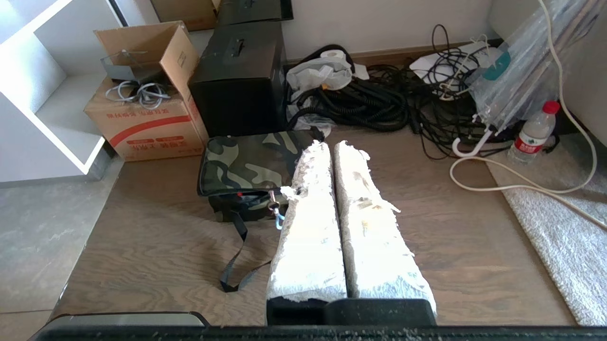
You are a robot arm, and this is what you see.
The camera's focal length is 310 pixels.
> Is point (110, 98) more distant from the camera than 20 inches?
yes
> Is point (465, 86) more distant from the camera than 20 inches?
yes
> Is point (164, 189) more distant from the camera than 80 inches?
no
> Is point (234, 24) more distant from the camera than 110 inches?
no
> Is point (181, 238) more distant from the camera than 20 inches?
yes
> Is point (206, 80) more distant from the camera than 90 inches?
no
